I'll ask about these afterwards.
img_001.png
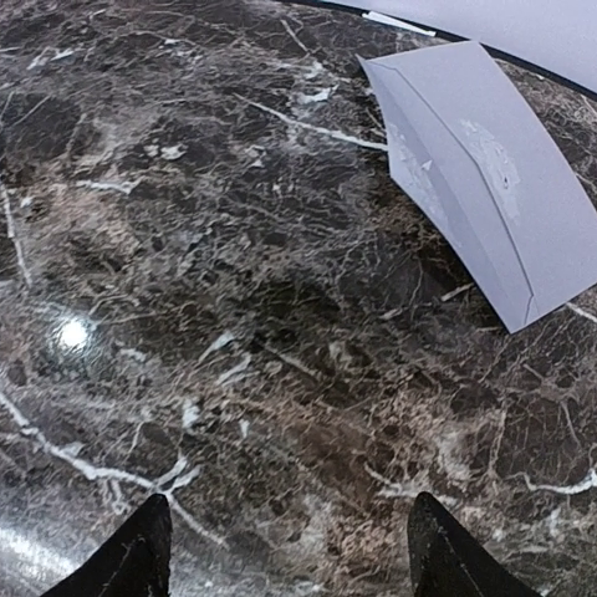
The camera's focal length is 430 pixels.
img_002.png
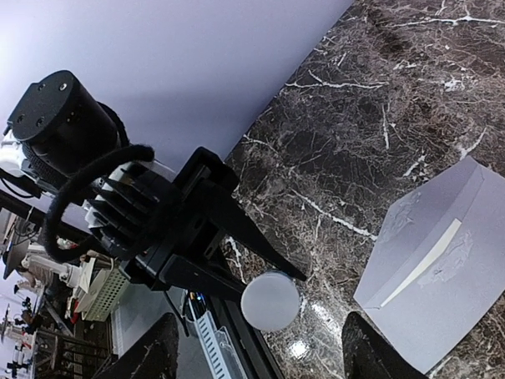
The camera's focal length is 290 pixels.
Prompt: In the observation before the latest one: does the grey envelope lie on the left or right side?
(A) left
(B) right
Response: (B) right

